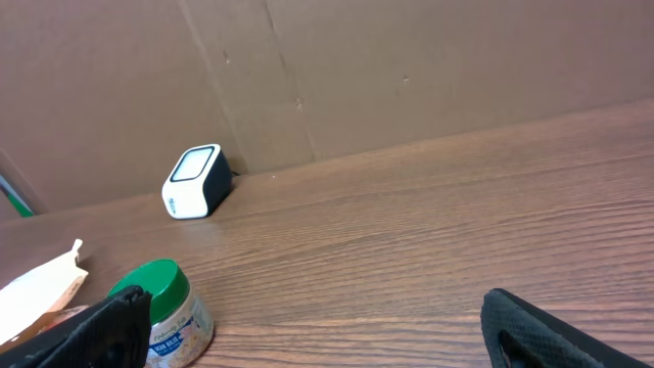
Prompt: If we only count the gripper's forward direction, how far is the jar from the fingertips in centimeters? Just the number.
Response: 14.1

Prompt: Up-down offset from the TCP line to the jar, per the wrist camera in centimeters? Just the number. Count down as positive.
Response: 15.6

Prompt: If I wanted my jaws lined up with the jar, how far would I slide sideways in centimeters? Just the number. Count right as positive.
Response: -12.7

